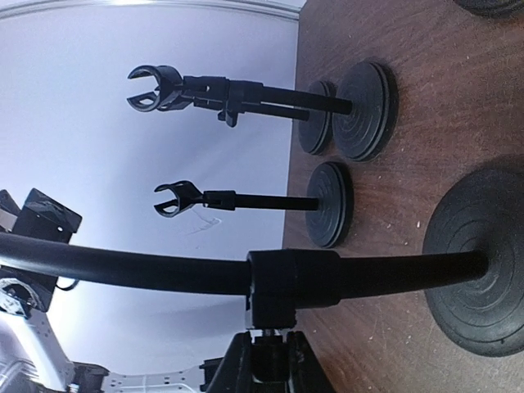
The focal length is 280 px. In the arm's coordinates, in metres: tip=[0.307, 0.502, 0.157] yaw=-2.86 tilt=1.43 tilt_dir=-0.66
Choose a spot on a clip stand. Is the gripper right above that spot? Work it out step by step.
Clip stand: at (328, 204)
Going straight down, the gripper lands at: (479, 311)
Error right in the image: about -0.161 m
Error up in the image: about 0.153 m
Image right, in the arm's axes = (cos(yaw), sin(yaw)) = (cos(-2.86), sin(-2.86)) = (-0.961, -0.278)
Image up, in the arm's axes = (-sin(yaw), cos(yaw)) = (0.278, -0.961)
Move = error right * image right + error up * image up = -0.161 * (-0.961, -0.278) + 0.153 * (0.278, -0.961) = (0.197, -0.102) m
Goal = tip + move = (0.307, 0.502) + (0.197, -0.102) = (0.504, 0.400) m
Distance to move = sqrt(0.197^2 + (-0.102)^2) = 0.222 m
Lined up (within 0.02 m)? 0.222 >= 0.02, so no
